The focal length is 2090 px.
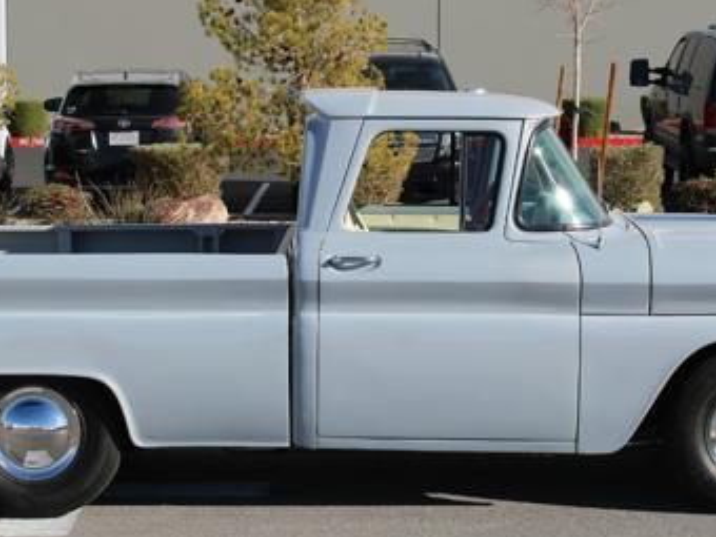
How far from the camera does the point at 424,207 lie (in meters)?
9.01

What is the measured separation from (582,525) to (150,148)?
14378mm

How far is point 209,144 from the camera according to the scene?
19997 millimetres

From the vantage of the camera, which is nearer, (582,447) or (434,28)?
(582,447)

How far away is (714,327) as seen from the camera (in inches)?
345

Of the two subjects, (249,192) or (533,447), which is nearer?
(533,447)

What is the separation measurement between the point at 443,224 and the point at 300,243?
62cm

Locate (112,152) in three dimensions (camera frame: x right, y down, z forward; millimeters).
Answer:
(-2780, -1312, 23746)

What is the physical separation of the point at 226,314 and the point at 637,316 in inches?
67.7

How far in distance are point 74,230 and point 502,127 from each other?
256 centimetres

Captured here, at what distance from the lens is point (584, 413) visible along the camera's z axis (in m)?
8.76

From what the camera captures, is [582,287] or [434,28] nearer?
[582,287]

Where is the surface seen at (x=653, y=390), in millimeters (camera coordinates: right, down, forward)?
(1241, 512, 8786)

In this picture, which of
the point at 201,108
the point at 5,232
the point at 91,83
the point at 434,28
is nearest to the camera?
the point at 5,232

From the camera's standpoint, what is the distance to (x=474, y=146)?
8.87 m

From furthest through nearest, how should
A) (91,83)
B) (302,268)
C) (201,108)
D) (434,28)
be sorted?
(434,28)
(91,83)
(201,108)
(302,268)

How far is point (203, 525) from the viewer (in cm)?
895

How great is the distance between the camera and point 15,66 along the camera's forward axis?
3856 centimetres

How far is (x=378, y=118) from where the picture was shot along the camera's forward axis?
8.88 meters

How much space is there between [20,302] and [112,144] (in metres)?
15.1

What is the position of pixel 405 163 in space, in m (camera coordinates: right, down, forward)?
(0.20, -0.44, 8.86)

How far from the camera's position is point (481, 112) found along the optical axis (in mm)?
8869

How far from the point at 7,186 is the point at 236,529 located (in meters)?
17.7
